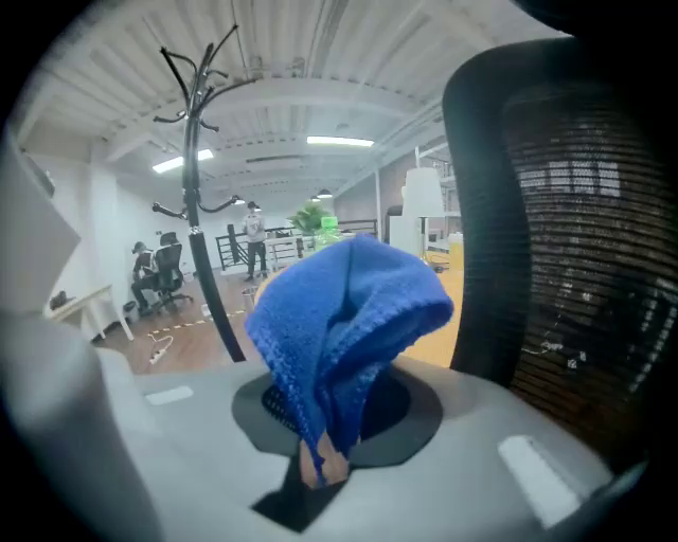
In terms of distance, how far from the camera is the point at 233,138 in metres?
2.44

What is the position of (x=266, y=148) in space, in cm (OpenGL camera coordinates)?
(-177.9, 289.8, -312.5)

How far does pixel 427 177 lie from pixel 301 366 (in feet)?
2.10

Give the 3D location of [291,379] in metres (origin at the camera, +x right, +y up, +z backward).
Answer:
(-0.022, -0.050, -0.062)

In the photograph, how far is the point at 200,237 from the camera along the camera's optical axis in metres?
0.39

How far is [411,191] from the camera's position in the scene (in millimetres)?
522

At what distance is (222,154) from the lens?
2882mm

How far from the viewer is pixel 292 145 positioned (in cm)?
321.7

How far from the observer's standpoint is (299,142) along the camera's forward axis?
10.486 feet

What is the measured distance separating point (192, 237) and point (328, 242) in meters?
0.42

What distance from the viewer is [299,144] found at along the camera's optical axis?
10.581 feet

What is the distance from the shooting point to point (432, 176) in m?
0.47

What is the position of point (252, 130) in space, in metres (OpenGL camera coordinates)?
(-1.762, 2.782, -2.381)

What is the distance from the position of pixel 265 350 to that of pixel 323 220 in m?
0.27

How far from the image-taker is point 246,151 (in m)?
3.02
